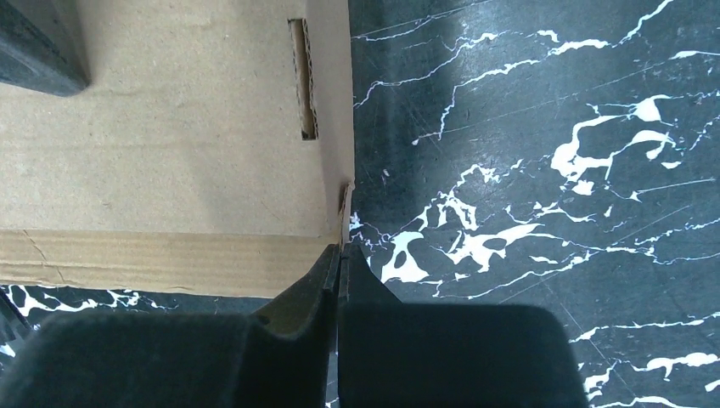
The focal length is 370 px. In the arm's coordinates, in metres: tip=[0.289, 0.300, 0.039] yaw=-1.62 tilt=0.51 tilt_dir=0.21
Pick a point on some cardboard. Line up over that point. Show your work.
Cardboard: pixel (176, 191)
Where the gripper would land: (349, 228)
Offset right in the picture ≈ -0.046 m
Offset up in the picture ≈ 0.034 m
Picture right, in the arm's axes = (cos(yaw), sin(yaw)) = (cos(-1.62), sin(-1.62)) = (-0.049, -0.999)
Picture up, in the arm's axes = (-sin(yaw), cos(yaw)) = (0.999, -0.049)
Move = offset right · picture right + offset up · picture up = -0.046 · (-0.049, -0.999) + 0.034 · (0.999, -0.049) = (0.036, 0.044) m
Goal = tip + move = (0.289, 0.300) + (0.036, 0.044) = (0.325, 0.344) m
Length of the move = √(0.036² + 0.044²) = 0.057 m
Lined up before moving (within 0.02 m)? 0.057 ≥ 0.02, so no
